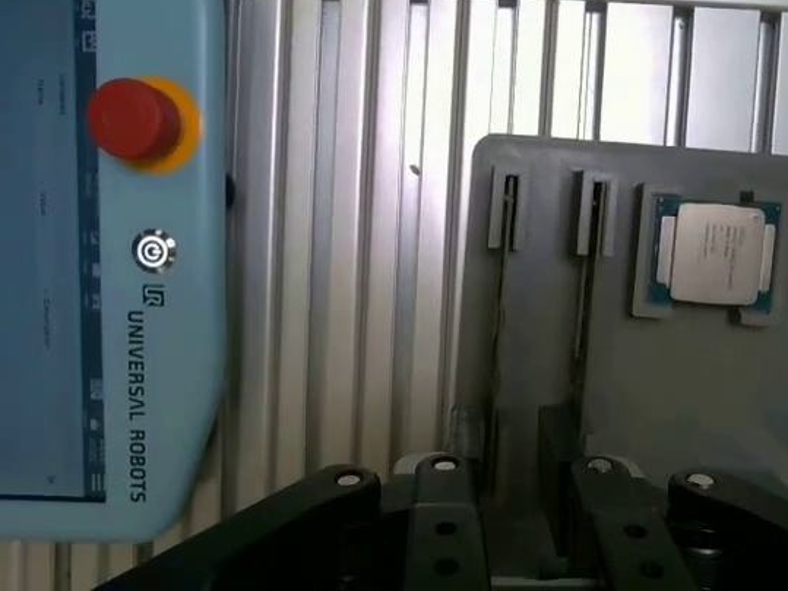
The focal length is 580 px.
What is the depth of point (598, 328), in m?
0.259
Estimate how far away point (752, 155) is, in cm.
25.6
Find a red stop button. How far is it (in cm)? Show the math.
Pixel: (135, 122)
Edge pixels: (134, 79), (134, 160)
Size in the image = 160 − 79 = 81 px
Physical size ≈ 2.9 cm
Distance from the camera = focal length × physical size / size in the image = 580 × 2.9 / 81 = 20.8 cm
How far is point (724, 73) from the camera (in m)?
0.261
